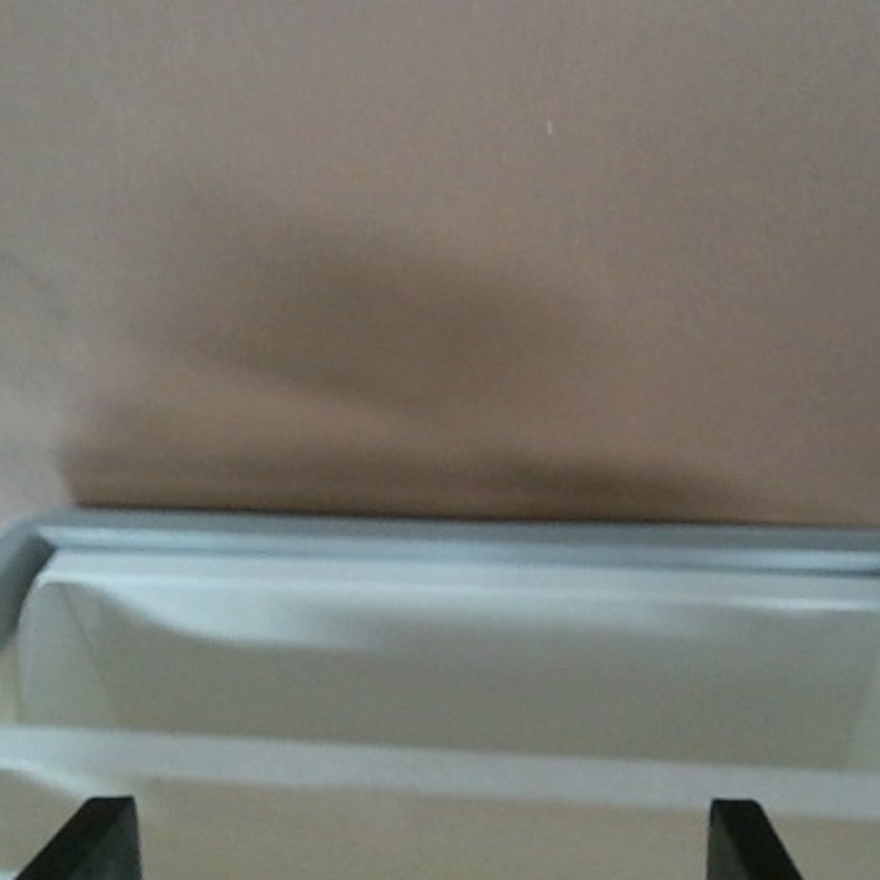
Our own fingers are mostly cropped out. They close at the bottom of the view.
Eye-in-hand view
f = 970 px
Operator: Need the left-right offset of the white divider at pixel (x=422, y=654) wrt the fingertips. Report lengths in inches.
Robot: left: 0.3 inches
Operator: how far do I still have to push forward to be even with the white divider at pixel (x=422, y=654)
Report lengths in inches.
Robot: 5.3 inches
